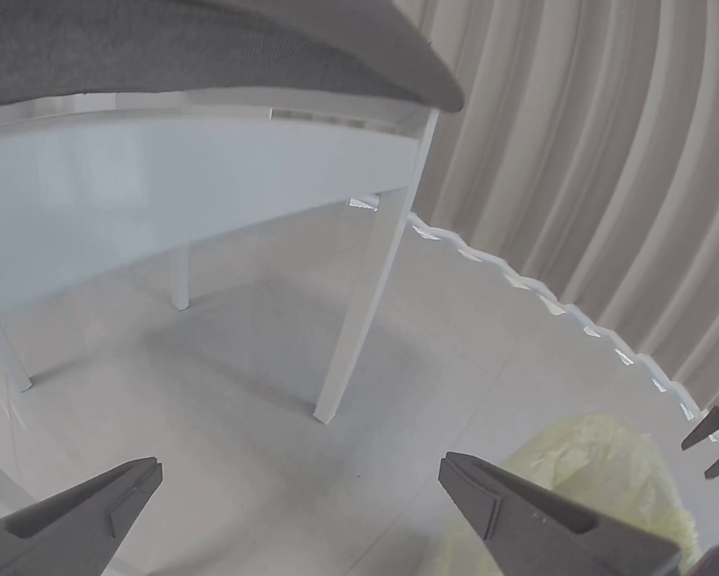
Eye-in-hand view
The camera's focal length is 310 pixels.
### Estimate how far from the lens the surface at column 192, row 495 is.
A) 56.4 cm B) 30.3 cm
B

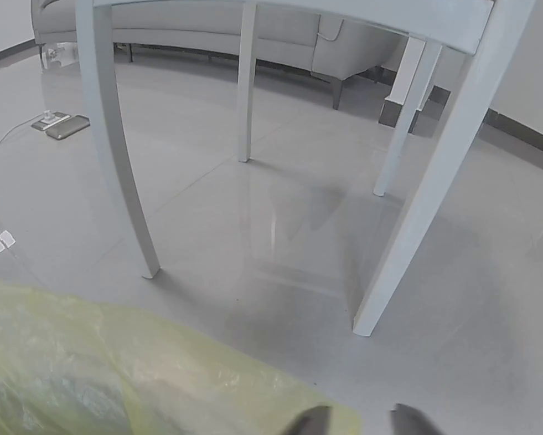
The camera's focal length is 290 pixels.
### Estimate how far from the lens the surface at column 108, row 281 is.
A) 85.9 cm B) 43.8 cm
B

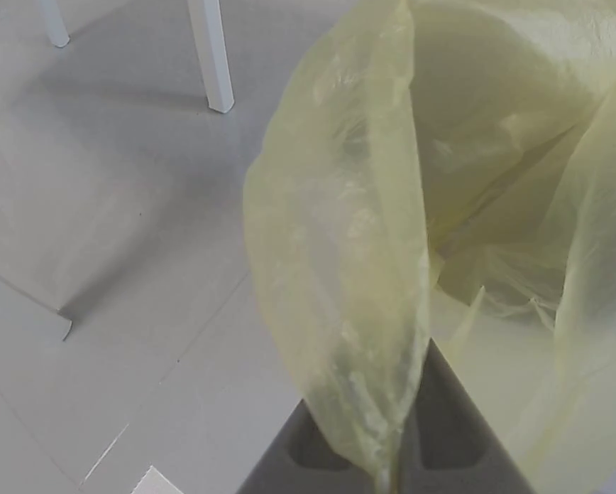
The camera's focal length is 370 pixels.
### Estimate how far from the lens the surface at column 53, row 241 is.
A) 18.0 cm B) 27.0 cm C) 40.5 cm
C

